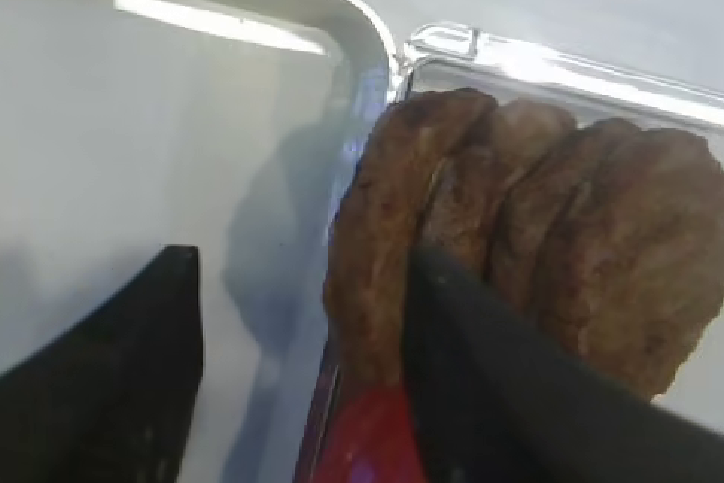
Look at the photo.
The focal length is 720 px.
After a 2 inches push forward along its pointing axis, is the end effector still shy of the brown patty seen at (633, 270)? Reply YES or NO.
YES
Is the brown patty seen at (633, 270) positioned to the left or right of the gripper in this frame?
right
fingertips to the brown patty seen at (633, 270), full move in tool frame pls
3.9 inches to the right; 1.8 inches down; 3.4 inches forward
